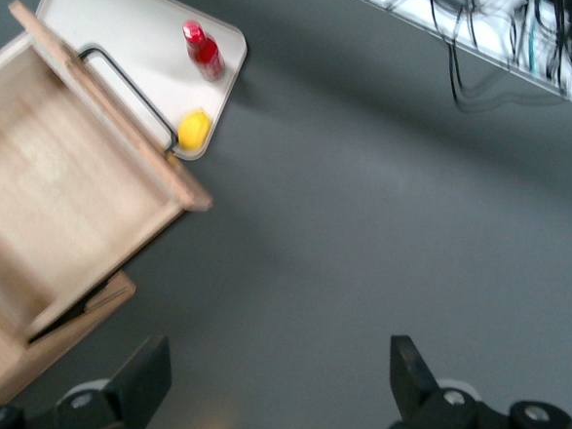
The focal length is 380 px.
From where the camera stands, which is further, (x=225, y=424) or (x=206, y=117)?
(x=225, y=424)

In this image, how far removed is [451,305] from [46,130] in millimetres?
799

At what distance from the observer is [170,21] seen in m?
0.730

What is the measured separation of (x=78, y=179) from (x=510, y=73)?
32.49 inches

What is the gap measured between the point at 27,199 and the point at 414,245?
2.230ft

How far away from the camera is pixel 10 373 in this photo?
0.457 meters

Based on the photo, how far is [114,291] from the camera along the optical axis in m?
0.684

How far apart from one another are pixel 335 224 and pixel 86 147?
1.548ft

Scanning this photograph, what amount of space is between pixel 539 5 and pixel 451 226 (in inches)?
18.93

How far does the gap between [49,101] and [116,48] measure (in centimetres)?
29.9

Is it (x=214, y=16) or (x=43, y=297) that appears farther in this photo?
(x=214, y=16)

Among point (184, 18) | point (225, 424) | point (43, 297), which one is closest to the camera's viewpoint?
point (43, 297)

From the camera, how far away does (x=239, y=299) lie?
0.781 m

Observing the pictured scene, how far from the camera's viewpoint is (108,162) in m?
0.500

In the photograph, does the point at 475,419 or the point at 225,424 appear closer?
the point at 475,419

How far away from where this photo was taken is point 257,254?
775mm

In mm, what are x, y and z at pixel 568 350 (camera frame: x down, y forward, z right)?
(308, 819, 640)

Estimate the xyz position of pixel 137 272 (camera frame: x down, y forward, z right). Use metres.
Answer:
(0.118, 0.769, -0.299)

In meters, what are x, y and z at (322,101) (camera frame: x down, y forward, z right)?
(-0.228, 0.756, 0.073)

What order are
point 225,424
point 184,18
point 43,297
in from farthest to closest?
point 225,424 → point 184,18 → point 43,297

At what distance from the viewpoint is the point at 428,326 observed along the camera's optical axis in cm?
80.1

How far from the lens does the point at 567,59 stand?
2.465 feet

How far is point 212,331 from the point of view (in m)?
0.784
